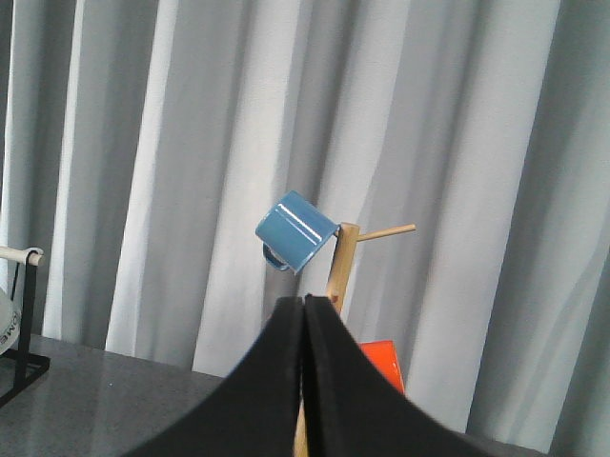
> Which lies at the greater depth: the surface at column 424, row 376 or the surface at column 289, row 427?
I think the surface at column 424, row 376.
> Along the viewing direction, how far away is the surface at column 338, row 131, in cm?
Close to 63.6 cm.
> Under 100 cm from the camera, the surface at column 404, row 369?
yes
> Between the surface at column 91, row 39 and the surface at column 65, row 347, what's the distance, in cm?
My estimate is 43.6 cm.
